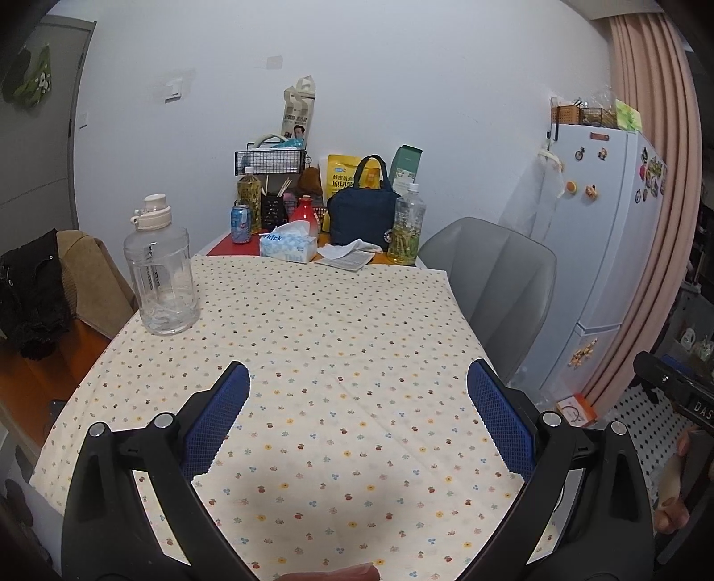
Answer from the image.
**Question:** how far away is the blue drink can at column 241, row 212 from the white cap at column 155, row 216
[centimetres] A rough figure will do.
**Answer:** 45 cm

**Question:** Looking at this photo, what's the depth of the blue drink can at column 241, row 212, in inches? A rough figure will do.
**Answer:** 30 in

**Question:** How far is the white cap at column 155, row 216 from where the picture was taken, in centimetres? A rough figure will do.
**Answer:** 33 cm

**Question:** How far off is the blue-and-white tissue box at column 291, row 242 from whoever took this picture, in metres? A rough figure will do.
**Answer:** 0.68 m

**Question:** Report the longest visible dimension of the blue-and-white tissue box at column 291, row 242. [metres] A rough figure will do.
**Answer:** 0.15 m

